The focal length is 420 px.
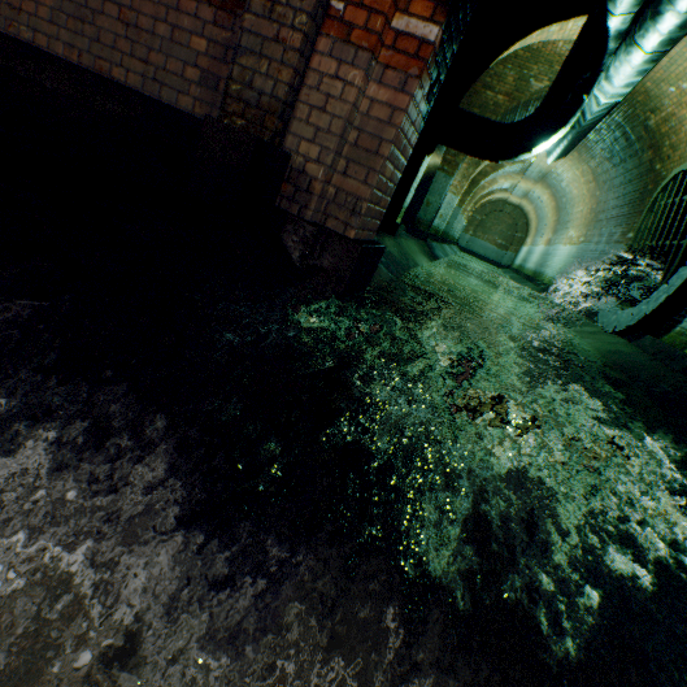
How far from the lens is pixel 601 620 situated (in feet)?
4.99

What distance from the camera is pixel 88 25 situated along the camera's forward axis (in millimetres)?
3120

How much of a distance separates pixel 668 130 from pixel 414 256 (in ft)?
19.4

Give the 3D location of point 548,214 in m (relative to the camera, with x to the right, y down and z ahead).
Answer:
(11.17, -6.96, 23.98)

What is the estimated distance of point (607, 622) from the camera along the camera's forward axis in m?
1.52

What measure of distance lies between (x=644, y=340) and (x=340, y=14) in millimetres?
6751

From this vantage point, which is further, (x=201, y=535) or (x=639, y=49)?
(x=639, y=49)

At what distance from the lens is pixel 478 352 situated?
4166 mm

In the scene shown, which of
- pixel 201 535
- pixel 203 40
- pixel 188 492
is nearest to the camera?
pixel 201 535

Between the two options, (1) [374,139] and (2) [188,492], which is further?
(1) [374,139]

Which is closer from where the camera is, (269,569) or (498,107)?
(269,569)

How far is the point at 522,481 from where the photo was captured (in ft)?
6.58

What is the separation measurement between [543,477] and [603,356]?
16.7 feet

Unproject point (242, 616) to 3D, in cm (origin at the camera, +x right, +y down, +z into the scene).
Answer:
(-19, 51, 74)

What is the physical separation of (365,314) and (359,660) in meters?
2.16

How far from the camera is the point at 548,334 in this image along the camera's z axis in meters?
6.92

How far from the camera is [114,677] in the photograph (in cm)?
90

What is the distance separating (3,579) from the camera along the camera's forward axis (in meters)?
0.95

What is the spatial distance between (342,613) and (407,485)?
0.62m

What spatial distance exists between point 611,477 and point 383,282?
104 inches

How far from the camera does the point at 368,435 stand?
4.97ft

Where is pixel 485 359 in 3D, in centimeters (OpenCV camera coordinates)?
(133, 16, 402)

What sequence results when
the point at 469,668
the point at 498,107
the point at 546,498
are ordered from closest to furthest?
the point at 469,668
the point at 546,498
the point at 498,107
